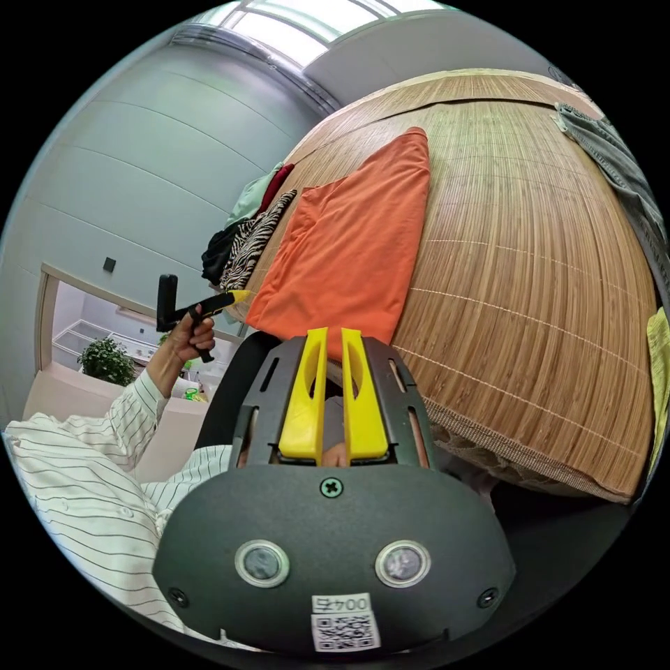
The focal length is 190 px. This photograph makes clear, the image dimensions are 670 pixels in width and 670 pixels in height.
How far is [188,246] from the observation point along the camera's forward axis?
1123 mm

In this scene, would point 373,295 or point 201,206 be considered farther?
point 201,206

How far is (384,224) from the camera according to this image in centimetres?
21.4

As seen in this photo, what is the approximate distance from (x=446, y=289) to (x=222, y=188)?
1.815m

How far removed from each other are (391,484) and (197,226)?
1771mm

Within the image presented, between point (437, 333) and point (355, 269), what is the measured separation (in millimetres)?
123

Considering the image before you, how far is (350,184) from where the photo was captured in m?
0.298

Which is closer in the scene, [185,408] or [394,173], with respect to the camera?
[394,173]

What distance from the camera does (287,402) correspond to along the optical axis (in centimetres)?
7.4

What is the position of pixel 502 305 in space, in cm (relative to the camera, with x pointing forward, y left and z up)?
(12.4, -13.8, 2.8)

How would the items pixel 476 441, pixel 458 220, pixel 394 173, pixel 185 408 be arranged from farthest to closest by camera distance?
pixel 185 408 > pixel 394 173 > pixel 458 220 > pixel 476 441

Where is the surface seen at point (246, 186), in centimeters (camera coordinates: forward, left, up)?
(79.2, 48.6, 82.3)

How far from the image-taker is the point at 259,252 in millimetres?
492

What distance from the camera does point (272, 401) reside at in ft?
0.241

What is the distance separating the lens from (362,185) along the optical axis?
0.914 ft

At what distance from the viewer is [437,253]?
175 millimetres

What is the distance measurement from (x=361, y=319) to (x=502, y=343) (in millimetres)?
133

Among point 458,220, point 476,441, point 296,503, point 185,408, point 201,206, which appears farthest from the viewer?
point 185,408

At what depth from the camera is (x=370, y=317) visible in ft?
0.640

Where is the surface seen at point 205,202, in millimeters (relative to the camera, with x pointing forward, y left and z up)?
(1080, 1018, 1059)

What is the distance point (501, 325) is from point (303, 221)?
37.7cm

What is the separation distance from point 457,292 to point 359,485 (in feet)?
0.562

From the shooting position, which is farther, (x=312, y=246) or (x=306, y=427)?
(x=312, y=246)
